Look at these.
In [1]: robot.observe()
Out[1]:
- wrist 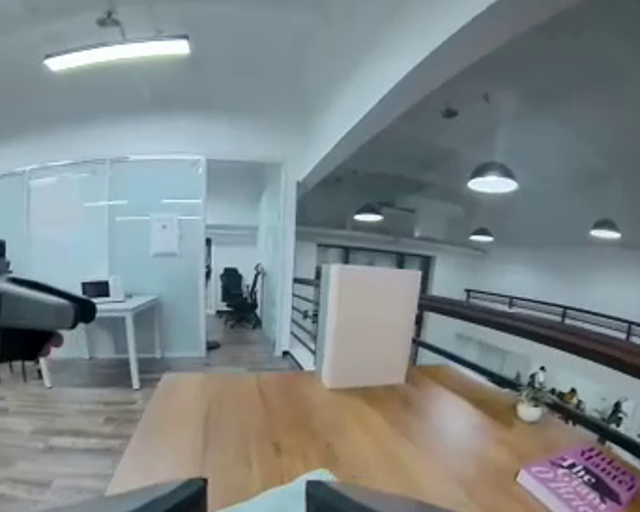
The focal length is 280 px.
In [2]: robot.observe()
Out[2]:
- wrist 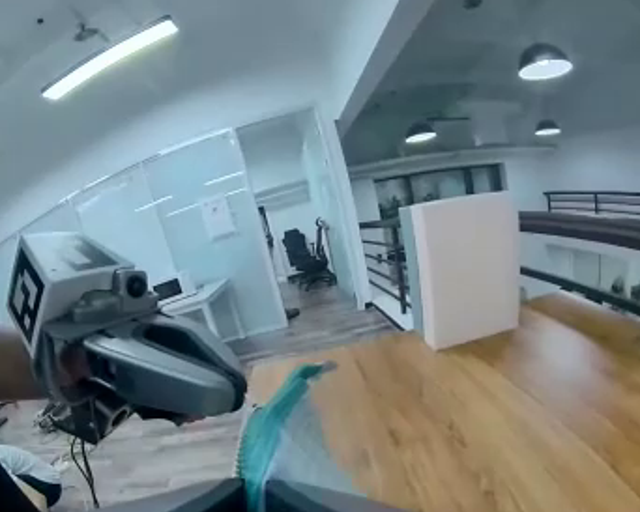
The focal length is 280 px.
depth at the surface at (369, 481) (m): 0.30
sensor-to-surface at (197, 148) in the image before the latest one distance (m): 3.01
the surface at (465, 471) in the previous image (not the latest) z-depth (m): 0.37
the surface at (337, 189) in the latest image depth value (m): 3.18
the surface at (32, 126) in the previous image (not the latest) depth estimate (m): 2.36
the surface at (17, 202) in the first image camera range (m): 2.29
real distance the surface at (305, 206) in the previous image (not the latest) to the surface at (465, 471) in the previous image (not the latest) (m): 5.48
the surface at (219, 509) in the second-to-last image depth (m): 0.25
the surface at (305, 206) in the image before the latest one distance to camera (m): 5.67
